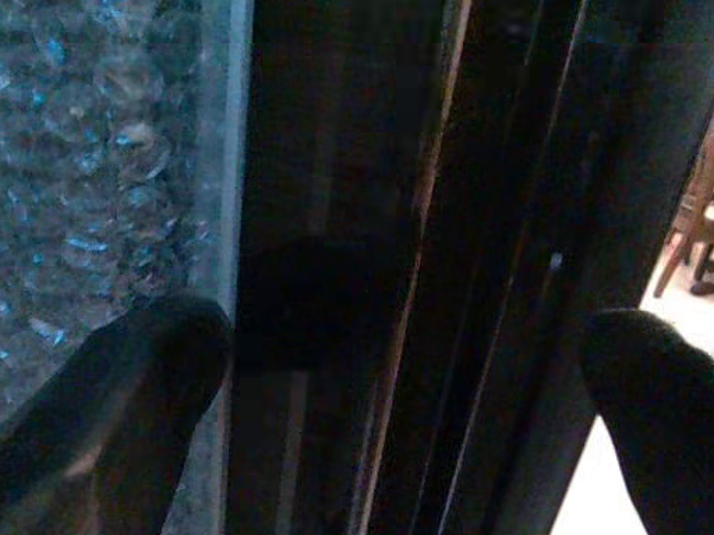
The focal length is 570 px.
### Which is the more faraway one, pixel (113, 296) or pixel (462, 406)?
pixel (462, 406)

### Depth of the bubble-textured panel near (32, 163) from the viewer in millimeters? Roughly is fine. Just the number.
94

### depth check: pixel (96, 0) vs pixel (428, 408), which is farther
pixel (428, 408)

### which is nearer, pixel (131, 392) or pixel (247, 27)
pixel (131, 392)

